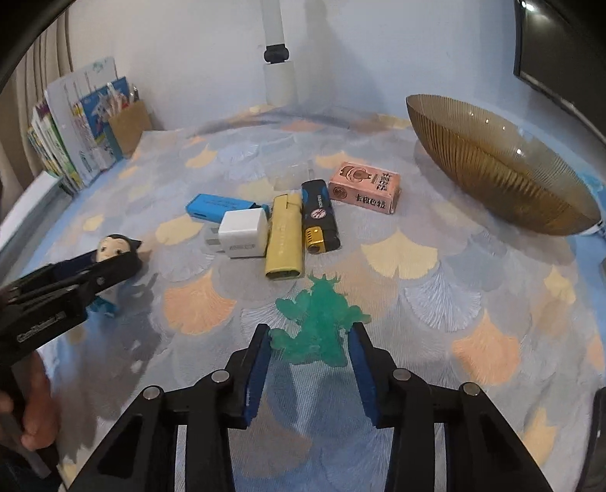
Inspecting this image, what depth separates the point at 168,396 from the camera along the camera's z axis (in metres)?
0.062

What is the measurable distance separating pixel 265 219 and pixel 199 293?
6.8 cm

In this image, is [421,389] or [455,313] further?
[455,313]

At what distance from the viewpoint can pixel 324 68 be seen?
12.38 inches

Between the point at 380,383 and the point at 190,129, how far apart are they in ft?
1.485

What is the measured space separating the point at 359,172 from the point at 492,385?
19.0 cm

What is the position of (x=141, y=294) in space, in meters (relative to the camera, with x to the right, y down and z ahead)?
(-0.126, 0.034, 0.150)

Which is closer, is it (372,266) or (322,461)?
(322,461)

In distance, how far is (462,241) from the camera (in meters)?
0.158

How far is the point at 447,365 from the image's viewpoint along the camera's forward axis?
0.099 metres

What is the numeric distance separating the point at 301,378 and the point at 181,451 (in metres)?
0.081

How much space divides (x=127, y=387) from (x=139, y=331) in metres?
0.042

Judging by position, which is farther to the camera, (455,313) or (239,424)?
(455,313)

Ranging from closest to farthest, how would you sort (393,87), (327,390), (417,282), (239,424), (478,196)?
(239,424), (327,390), (417,282), (478,196), (393,87)

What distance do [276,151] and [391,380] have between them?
256 millimetres

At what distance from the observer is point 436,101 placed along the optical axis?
0.243 metres

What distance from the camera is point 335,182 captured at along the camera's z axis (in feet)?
0.623

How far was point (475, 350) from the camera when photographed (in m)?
0.100

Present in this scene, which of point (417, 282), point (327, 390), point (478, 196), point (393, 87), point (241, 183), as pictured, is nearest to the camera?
point (327, 390)

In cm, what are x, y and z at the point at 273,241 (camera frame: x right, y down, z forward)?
(-1.9, -0.3, 15.8)

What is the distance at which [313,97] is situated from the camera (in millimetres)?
359

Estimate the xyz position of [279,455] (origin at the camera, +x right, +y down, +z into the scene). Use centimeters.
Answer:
(-1.2, 9.7, 7.8)

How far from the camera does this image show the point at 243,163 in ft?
0.851
